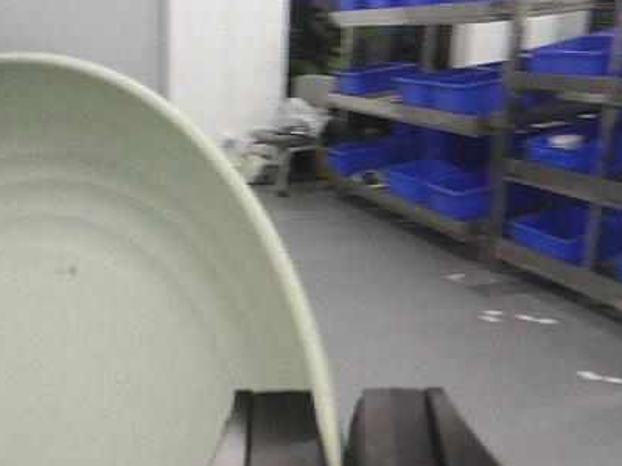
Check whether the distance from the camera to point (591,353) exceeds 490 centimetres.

no

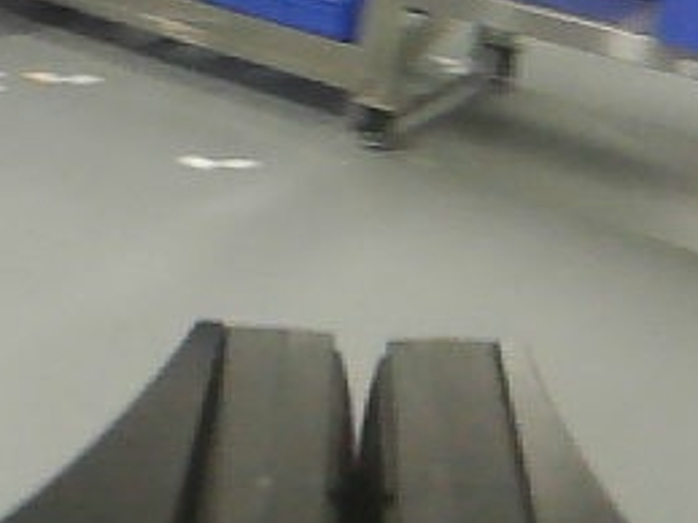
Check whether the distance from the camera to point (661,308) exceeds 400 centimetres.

no

